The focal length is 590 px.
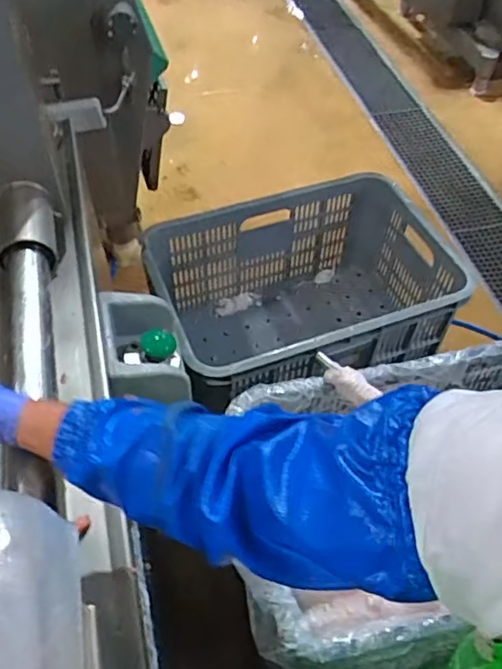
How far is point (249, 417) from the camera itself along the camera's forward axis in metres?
0.44

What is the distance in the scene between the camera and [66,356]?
0.72m

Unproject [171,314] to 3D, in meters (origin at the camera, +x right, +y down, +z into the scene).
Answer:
(-0.117, -0.029, 0.868)

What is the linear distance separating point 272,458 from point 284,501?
0.04 metres

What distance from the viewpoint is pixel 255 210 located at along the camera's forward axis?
1163 millimetres

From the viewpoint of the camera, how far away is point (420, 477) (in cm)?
29.1

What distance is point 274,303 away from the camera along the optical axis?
1.34 m

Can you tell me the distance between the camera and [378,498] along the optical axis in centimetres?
31.8

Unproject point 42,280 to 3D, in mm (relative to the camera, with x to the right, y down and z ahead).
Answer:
(-240, -62, 678)

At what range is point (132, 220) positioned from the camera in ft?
6.71

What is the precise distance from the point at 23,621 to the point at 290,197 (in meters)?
0.98

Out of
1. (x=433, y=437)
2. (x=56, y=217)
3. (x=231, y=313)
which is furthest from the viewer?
(x=231, y=313)

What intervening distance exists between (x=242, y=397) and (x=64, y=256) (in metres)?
0.32

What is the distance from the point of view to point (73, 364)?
72.0 cm

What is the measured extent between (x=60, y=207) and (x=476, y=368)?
679mm

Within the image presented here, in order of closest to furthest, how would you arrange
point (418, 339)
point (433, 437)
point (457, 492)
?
point (457, 492)
point (433, 437)
point (418, 339)

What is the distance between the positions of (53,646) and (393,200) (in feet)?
3.84

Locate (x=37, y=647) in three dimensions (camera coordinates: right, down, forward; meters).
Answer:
(-0.113, 0.166, 0.312)

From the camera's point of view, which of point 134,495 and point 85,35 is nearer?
point 134,495

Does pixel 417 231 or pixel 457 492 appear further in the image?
pixel 417 231

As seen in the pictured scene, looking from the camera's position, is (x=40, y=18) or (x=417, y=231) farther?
(x=40, y=18)

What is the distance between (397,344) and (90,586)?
70.9cm

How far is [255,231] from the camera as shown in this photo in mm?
1199
